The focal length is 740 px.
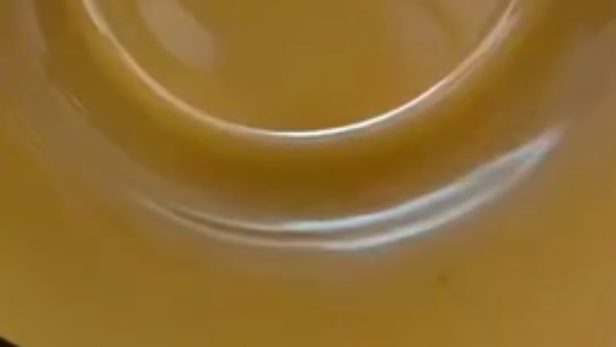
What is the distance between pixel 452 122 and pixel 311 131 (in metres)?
0.024

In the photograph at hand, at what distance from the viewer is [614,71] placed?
4.48 inches

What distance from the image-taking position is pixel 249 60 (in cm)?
13.6

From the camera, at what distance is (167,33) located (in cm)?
13.4

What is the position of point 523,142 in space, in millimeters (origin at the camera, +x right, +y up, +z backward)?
(31, 4, -117)

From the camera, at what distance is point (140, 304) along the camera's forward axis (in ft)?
0.270

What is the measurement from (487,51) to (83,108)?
0.069 metres

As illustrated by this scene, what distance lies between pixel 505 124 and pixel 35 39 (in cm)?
7.6

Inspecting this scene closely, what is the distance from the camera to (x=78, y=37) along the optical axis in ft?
0.421

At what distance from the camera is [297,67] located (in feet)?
0.447

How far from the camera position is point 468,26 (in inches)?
5.38

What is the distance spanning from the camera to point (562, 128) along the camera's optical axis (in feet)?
0.373

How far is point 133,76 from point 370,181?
1.82 inches

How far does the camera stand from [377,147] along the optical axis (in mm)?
133

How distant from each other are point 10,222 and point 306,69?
0.068 m

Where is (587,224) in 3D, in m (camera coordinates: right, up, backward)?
(0.032, -0.006, -0.092)

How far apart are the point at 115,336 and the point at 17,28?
0.210 feet

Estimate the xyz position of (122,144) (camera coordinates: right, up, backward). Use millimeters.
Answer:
(-31, 5, -123)
